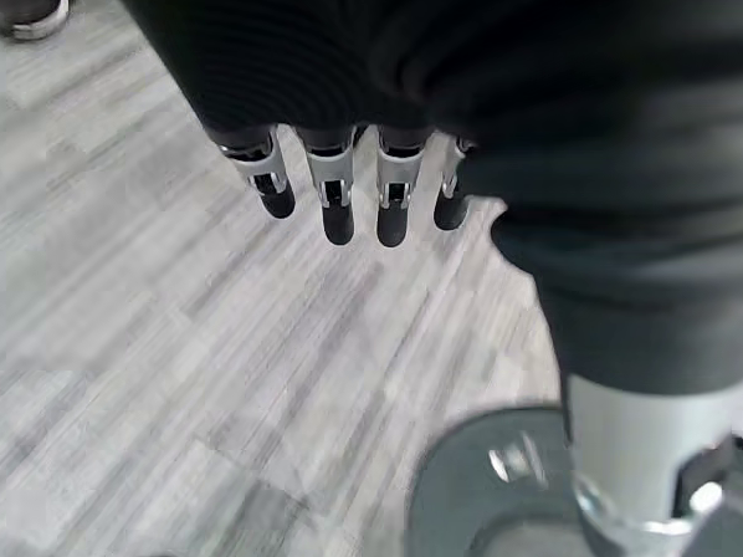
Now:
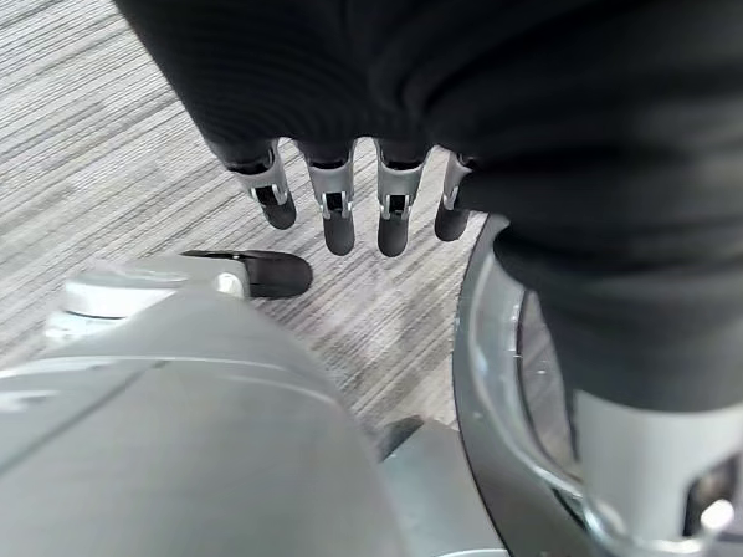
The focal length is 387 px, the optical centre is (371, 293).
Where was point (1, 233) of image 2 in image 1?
out of view
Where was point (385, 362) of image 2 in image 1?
out of view
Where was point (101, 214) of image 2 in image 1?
out of view
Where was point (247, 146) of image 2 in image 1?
on the gripper
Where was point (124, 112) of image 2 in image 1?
out of view
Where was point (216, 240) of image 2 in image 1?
out of view
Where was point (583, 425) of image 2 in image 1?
on the gripper
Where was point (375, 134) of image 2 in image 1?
on the gripper
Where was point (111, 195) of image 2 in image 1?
out of view
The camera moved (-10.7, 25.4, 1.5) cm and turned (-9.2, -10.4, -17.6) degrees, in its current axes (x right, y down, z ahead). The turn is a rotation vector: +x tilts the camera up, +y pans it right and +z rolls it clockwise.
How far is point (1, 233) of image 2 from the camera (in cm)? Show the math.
Match in image 1: out of view, so can't triangulate
Estimated depth ≈ 47.4 cm
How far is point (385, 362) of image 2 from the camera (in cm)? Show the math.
Match in image 1: out of view, so can't triangulate
Estimated depth ≈ 61.6 cm
